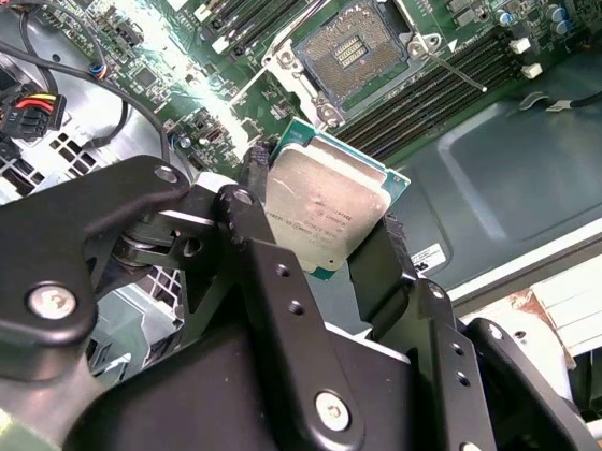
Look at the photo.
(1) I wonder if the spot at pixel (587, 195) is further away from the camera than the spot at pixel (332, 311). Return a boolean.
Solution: False
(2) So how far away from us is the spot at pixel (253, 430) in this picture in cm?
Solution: About 6.3 cm
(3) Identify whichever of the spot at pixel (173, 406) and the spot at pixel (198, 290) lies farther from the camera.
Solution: The spot at pixel (198, 290)
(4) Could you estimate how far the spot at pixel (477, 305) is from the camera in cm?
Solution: About 20.9 cm
